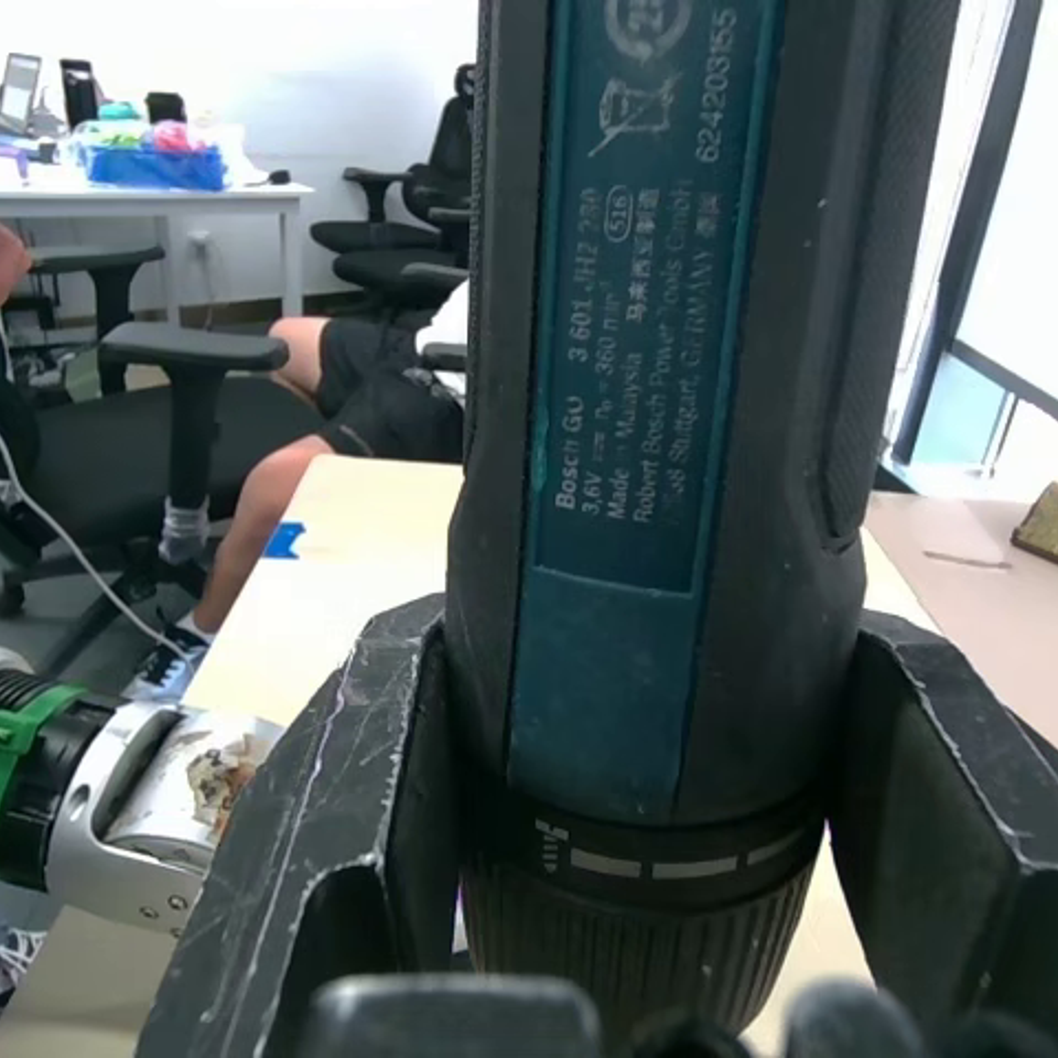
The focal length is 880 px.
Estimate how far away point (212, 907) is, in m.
0.06
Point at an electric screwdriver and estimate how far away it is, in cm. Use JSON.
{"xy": [702, 170], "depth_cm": 5.8}
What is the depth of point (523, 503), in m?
0.07
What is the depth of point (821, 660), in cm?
7.2
